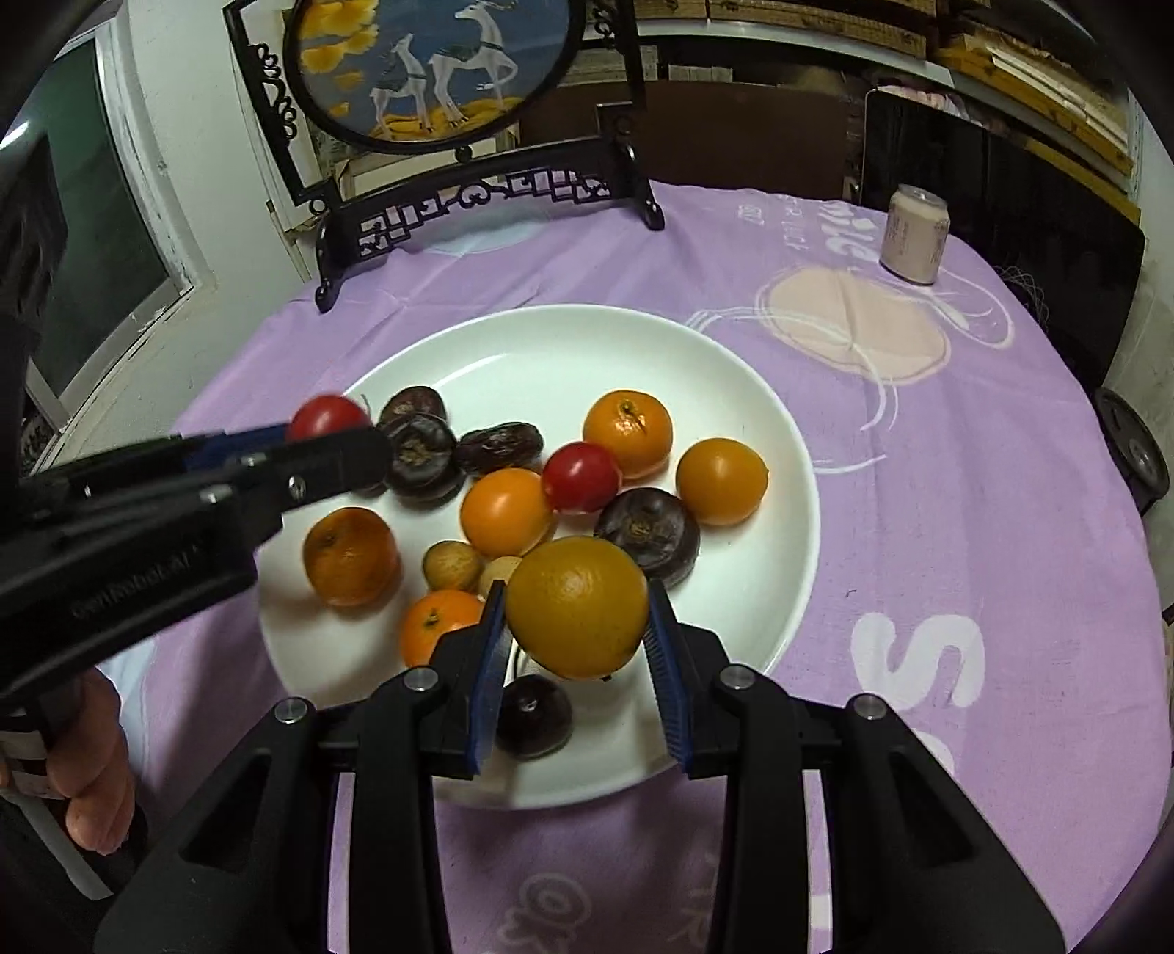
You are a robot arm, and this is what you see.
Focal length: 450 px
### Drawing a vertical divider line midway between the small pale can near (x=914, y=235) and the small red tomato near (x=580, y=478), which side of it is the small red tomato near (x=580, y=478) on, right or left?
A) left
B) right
A) left

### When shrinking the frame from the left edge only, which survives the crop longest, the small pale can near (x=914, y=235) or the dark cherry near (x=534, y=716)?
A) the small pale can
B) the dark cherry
A) the small pale can

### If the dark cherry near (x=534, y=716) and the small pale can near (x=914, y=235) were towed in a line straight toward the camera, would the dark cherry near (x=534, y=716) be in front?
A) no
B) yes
B) yes

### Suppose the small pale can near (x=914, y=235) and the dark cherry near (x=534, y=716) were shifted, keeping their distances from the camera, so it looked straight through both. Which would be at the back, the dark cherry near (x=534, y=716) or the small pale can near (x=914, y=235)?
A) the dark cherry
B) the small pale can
B) the small pale can

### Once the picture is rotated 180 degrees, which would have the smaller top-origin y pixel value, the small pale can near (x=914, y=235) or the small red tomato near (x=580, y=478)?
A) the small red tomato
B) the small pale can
A) the small red tomato

